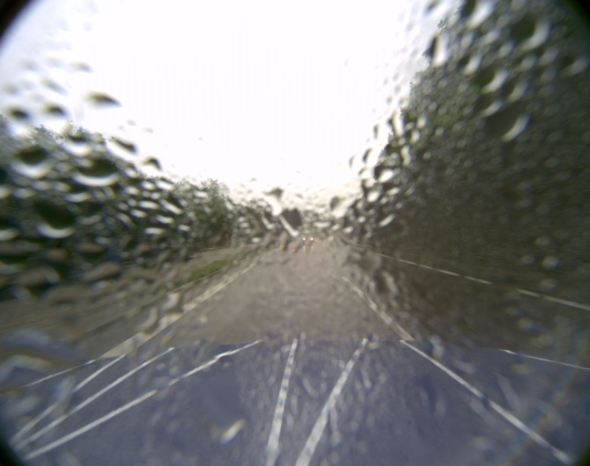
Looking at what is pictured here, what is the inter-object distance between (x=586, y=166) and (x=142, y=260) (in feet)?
54.7

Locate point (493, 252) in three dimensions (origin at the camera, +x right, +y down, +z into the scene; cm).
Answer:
(733, 65, 768)

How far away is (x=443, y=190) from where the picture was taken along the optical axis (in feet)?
38.4

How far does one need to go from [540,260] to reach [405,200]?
10.8 m

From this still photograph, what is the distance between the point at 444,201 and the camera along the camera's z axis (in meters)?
11.3

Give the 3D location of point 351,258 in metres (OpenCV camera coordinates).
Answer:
(3.51, 1.48, 13.16)

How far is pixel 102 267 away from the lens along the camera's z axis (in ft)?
29.8

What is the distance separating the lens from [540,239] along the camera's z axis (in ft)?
20.7

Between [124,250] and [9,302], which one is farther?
[124,250]

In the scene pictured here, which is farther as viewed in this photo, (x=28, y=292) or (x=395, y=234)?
(x=395, y=234)

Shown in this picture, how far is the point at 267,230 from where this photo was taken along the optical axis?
219ft

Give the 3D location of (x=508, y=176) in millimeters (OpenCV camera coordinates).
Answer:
(8139, -2247, 7932)

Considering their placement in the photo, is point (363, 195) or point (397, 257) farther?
point (363, 195)

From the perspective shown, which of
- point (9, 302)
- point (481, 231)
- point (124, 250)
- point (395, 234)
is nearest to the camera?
point (9, 302)

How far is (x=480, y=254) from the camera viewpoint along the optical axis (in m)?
8.21

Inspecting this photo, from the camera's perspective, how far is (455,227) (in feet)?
32.6

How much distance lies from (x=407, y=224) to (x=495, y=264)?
765 centimetres

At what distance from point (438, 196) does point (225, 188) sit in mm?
48644

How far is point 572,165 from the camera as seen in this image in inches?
233

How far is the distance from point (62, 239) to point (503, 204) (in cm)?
1569

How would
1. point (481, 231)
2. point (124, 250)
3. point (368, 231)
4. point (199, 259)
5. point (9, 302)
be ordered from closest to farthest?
point (9, 302)
point (481, 231)
point (124, 250)
point (199, 259)
point (368, 231)

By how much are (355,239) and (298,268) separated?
24.3 meters

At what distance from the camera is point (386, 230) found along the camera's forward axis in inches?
736
